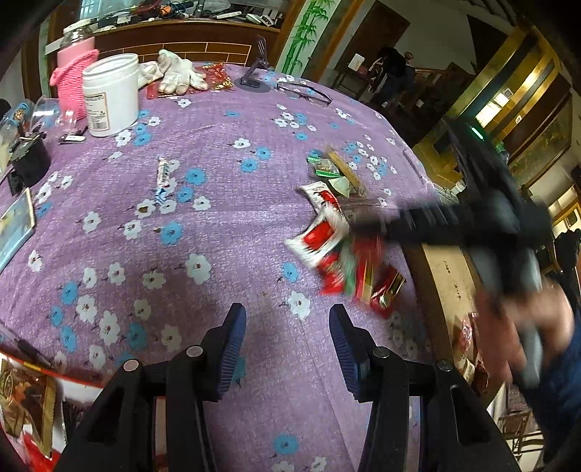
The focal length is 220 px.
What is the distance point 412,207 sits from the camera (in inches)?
5.26

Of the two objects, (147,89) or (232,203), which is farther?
(147,89)

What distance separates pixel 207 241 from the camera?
0.642 feet

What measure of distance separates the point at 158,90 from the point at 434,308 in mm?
552

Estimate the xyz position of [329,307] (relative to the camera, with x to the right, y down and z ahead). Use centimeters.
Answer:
(4.2, 5.6, 21.1)

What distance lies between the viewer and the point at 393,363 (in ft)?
0.223

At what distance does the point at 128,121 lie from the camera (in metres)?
0.216

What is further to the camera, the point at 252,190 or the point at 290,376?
the point at 252,190

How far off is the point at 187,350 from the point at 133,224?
15.9 cm

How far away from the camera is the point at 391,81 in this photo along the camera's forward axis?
6.897ft

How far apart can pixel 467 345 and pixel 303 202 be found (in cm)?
31.6

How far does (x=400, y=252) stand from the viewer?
286 mm

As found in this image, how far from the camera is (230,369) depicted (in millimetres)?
81

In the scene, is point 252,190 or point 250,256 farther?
point 252,190

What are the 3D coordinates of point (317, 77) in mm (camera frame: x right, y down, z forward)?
(165, -926, 925)

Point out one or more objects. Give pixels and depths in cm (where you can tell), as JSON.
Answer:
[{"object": "pink knitted holder", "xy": [73, 84]}, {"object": "purple flowered tablecloth", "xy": [218, 236], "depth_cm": 20.2}, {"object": "phone stand", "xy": [250, 81], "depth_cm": 38.9}, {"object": "shallow cardboard tray", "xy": [447, 276], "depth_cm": 29.9}, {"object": "red box", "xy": [29, 399]}, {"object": "white jar", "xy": [111, 94]}]

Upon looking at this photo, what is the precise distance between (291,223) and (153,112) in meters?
0.281

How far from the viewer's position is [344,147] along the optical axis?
0.370 meters
